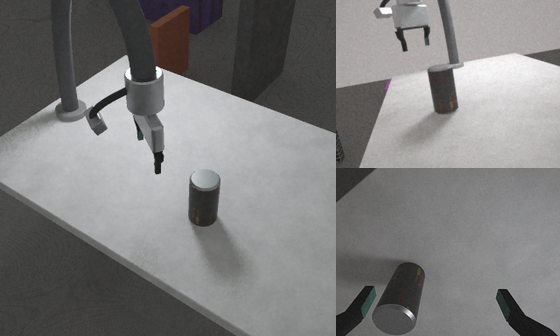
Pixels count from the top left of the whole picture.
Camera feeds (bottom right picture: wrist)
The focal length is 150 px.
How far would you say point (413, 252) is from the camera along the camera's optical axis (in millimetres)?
300

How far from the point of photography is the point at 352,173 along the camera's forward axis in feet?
3.19

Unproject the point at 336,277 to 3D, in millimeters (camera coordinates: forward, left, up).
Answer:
(326, 256, -60)

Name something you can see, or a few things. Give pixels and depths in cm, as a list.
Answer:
- can (400, 300): 21.2 cm

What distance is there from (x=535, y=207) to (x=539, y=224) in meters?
0.04

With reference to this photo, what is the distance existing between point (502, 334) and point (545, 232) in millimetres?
299

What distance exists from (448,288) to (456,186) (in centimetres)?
21.7

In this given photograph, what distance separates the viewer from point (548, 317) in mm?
391

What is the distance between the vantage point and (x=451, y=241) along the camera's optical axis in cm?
28.9

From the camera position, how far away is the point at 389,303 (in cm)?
20.5

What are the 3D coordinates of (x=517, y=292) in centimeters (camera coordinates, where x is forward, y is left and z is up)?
(35.2, -16.1, -9.4)

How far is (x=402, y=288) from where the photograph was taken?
0.770ft

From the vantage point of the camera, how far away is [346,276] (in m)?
0.33

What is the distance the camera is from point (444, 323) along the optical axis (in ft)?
1.31

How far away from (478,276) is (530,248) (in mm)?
117
